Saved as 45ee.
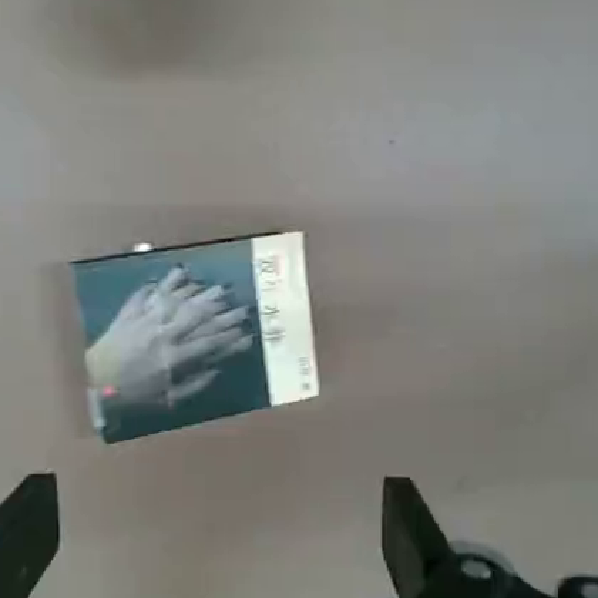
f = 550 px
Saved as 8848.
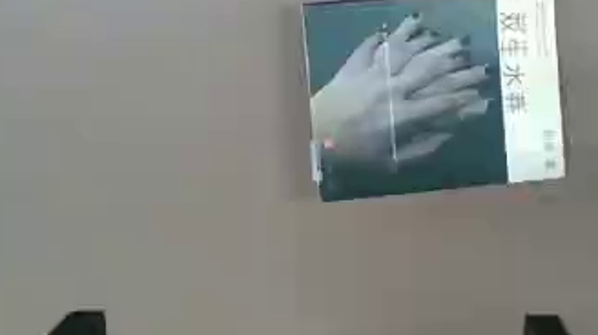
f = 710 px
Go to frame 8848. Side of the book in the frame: right.
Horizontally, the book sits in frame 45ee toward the left.
